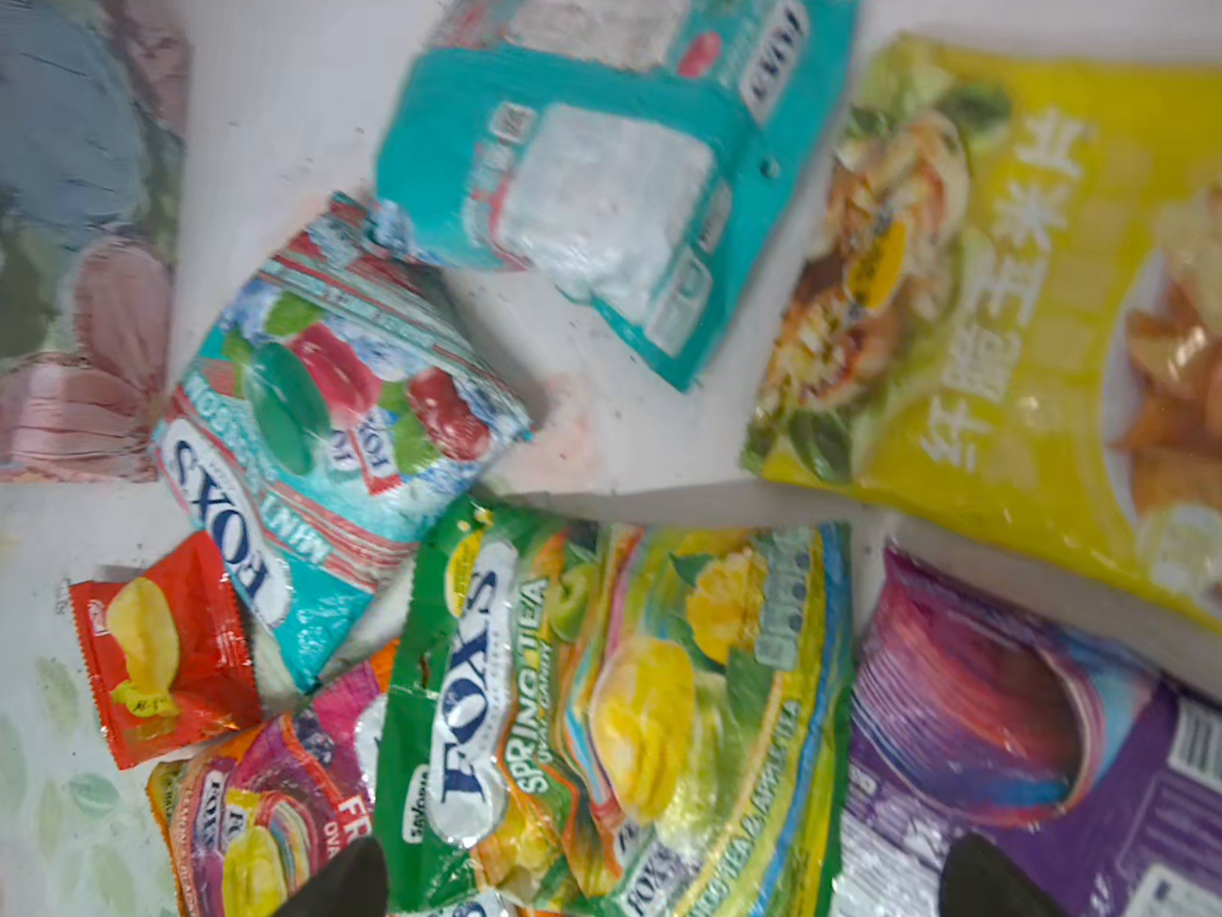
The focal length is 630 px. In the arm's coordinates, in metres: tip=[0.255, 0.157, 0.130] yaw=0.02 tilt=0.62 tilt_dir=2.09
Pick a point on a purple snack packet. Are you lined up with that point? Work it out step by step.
Purple snack packet: pixel (1215, 847)
Going straight down, the gripper lands at: (762, 728)
Error right in the picture: about 0.104 m
Error up in the picture: about -0.019 m
Picture right, in the arm's axes = (cos(yaw), sin(yaw)) = (cos(0.02), sin(0.02)) = (1.000, 0.020)
Picture up, in the arm's axes = (-sin(yaw), cos(yaw)) = (-0.020, 1.000)
Move = error right * picture right + error up * picture up = 0.104 * (1.000, 0.020) + (-0.019) * (-0.020, 1.000) = (0.104, -0.017) m
Goal = tip + move = (0.255, 0.157) + (0.104, -0.017) = (0.359, 0.140) m
Distance to move = sqrt(0.104^2 + (-0.017)^2) = 0.105 m
Lined up (within 0.02 m)? 0.105 >= 0.02, so no
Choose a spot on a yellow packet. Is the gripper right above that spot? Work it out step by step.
Yellow packet: pixel (1071, 364)
Going straight down, the gripper lands at: (762, 728)
Error right in the picture: about 0.077 m
Error up in the picture: about 0.089 m
Picture right, in the arm's axes = (cos(yaw), sin(yaw)) = (cos(0.02), sin(0.02)) = (1.000, 0.020)
Picture up, in the arm's axes = (-sin(yaw), cos(yaw)) = (-0.020, 1.000)
Move = error right * picture right + error up * picture up = 0.077 * (1.000, 0.020) + 0.089 * (-0.020, 1.000) = (0.075, 0.091) m
Goal = tip + move = (0.255, 0.157) + (0.075, 0.091) = (0.330, 0.248) m
Distance to move = sqrt(0.075^2 + 0.091^2) = 0.118 m
Lined up (within 0.02 m)? 0.118 >= 0.02, so no
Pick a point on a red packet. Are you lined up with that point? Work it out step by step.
Red packet: pixel (161, 633)
Going straight down, the gripper lands at: (762, 728)
Error right in the picture: about -0.251 m
Error up in the picture: about 0.012 m
Picture right, in the arm's axes = (cos(yaw), sin(yaw)) = (cos(0.02), sin(0.02)) = (1.000, 0.020)
Picture up, in the arm's axes = (-sin(yaw), cos(yaw)) = (-0.020, 1.000)
Move = error right * picture right + error up * picture up = -0.251 * (1.000, 0.020) + 0.012 * (-0.020, 1.000) = (-0.251, 0.007) m
Goal = tip + move = (0.255, 0.157) + (-0.251, 0.007) = (0.004, 0.164) m
Distance to move = sqrt((-0.251)^2 + 0.007^2) = 0.251 m
Lined up (within 0.02 m)? 0.251 >= 0.02, so no
